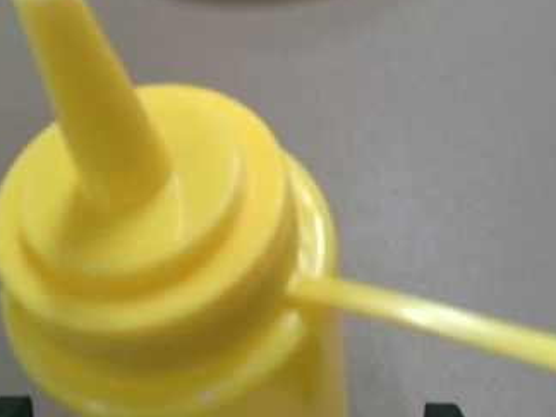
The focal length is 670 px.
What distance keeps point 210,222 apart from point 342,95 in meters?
0.223

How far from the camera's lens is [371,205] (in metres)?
0.254

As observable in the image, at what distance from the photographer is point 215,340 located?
75 millimetres

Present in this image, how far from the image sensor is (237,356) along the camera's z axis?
7.9cm

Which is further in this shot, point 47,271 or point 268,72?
point 268,72

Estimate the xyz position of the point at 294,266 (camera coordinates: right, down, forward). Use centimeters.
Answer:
(0.2, 0.7, 8.2)

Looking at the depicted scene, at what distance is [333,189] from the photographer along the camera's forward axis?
0.851ft

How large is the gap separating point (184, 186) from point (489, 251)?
0.605ft

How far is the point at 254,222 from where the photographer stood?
0.249ft

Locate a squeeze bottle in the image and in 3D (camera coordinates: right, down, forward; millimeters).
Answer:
(175, 328), at (-11, 13, 71)

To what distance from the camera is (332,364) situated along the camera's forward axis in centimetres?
10.3

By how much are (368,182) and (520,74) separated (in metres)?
0.088

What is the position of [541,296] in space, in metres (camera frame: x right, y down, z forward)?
(0.089, 0.030, 0.226)

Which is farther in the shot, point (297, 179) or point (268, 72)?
point (268, 72)

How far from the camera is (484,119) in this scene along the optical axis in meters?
0.271

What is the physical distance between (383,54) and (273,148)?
0.228 m

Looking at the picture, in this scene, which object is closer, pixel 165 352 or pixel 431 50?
pixel 165 352

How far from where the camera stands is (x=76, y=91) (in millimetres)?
62
